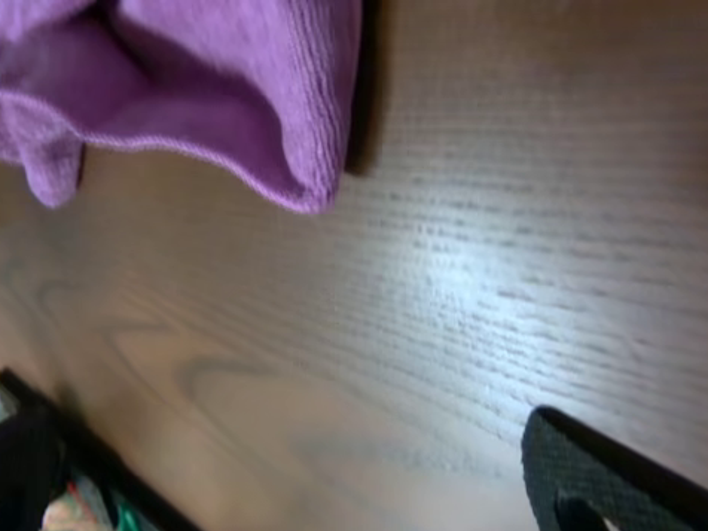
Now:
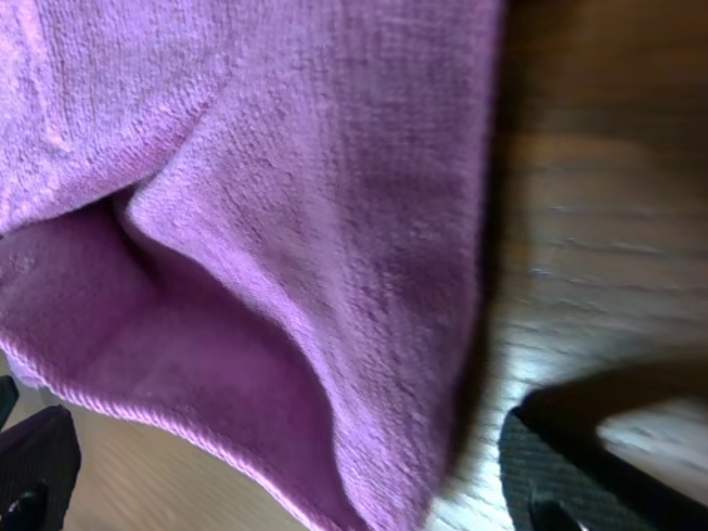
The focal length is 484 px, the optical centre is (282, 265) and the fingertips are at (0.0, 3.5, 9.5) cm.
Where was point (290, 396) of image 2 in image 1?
[252, 123]
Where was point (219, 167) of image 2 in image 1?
out of view
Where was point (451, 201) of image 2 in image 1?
out of view
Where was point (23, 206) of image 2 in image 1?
[32, 9]
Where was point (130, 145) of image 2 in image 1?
out of view
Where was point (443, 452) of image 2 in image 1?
[348, 114]
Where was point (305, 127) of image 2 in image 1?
out of view
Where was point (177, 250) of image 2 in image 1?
[161, 31]
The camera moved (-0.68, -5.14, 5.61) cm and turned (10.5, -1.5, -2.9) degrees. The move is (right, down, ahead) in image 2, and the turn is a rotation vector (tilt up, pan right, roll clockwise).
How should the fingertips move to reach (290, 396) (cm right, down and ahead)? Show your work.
Match in image 1: (252, 123)
Lens distortion: small
With the camera's turn undone = (252, 123) rotated by (-10.5, 1.5, 2.9) degrees = (270, 215)
Disparity in y = 215 - 396 = -181 px
Pixels from centre = 215 - 265 = -50 px
Depth = (focal length * move down - pixels from centre * move ahead) / disparity = (484 * (-5.14) - (-50) * 5.61) / (-181) = (-2487.76 - (-280.5)) / (-181) = -2207.26 / (-181) = 12.2 cm
Right of the camera = (x - centre x) * depth / focal length = (290 - 282) * 12.2 / 484 = 0.2 cm
Down from the camera = (y - centre y) * depth / focal length = (396 - 265) * 12.2 / 484 = 3.3 cm
Offset = (right, down, depth) - fingertips = (0.2, 3.3, 12.2) - (0.0, 3.5, 9.5) = (0.2, -0.2, 2.7) cm
Would closing now pinch that exact spot? no
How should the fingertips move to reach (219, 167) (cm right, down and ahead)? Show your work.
Match in image 1: out of view, so can't triangulate
Depth ~ 9.5 cm
Right of the camera = (x - centre x) * depth / focal length = (219 - 282) * 9.5 / 484 = -1.2 cm
Down from the camera = (y - centre y) * depth / focal length = (167 - 265) * 9.5 / 484 = -1.9 cm
Offset = (right, down, depth) - fingertips = (-1.2, -1.9, 9.5) - (0.0, 3.5, 9.5) = (-1.2, -5.4, 0.0) cm
Would closing now pinch that exact spot? no
